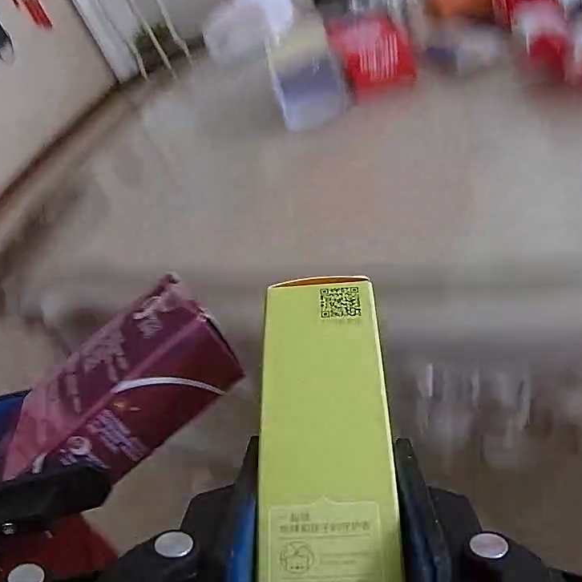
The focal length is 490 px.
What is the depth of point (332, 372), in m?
0.107
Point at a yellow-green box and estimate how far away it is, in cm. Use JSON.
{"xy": [327, 482], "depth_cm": 9.1}
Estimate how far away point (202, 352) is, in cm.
15.4
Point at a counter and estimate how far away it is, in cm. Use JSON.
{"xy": [563, 186], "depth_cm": 19.3}
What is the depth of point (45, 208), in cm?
40.0
